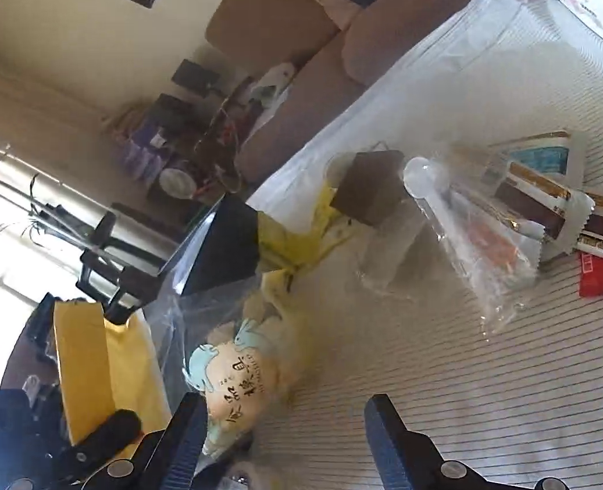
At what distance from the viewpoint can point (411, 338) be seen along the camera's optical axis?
0.22 metres

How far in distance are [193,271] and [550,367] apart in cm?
30.7

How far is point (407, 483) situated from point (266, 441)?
260 mm

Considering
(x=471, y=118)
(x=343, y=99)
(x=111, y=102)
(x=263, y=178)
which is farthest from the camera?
(x=111, y=102)

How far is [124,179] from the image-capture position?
1.92 m

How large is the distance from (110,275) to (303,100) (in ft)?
3.31

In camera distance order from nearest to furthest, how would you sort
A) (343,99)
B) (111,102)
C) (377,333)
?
(377,333) < (343,99) < (111,102)

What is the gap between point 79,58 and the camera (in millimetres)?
1711

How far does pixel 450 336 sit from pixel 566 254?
86 mm

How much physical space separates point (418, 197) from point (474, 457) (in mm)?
156

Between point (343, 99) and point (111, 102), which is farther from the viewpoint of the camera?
point (111, 102)

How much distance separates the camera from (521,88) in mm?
251

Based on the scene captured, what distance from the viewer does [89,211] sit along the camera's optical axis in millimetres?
1471

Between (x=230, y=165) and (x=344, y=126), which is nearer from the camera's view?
(x=344, y=126)

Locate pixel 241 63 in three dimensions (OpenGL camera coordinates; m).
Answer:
(-0.273, 0.885, -1.566)

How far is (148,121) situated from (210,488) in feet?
6.56

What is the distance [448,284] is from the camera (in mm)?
221

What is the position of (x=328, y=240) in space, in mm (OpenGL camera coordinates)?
(29, 5, -390)

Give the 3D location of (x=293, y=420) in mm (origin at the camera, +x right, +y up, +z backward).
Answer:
(-6, -145, -274)

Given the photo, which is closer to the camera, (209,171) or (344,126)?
(344,126)

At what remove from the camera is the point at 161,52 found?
5.513 ft

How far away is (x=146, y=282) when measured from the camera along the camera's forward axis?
116.1cm

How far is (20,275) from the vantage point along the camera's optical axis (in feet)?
4.60
